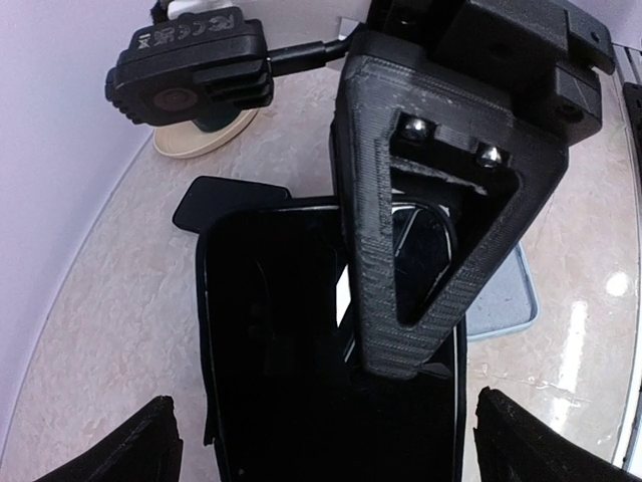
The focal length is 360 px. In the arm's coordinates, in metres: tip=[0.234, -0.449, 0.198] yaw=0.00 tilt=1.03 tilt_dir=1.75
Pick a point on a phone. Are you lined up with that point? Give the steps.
Phone: pixel (297, 412)
Going straight down, the gripper lands at: (326, 417)
Gap right in the image ~ -0.007 m
Gap up in the image ~ 0.001 m
Image right, in the arm's axes = (cos(yaw), sin(yaw)) = (cos(0.00), sin(0.00)) = (1.000, 0.000)
Image up, in the arm's axes = (-sin(yaw), cos(yaw)) = (0.000, 1.000)
Move = gap right * image right + gap up * image up = -0.007 * (1.000, 0.000) + 0.001 * (0.000, 1.000) = (-0.007, 0.001) m
Target = tip + move = (0.234, -0.449) + (-0.007, 0.001) = (0.227, -0.448) m
Distance to move = sqrt((-0.007)**2 + 0.001**2) = 0.007 m
Lined up (within 0.02 m)? 0.007 < 0.02, so yes
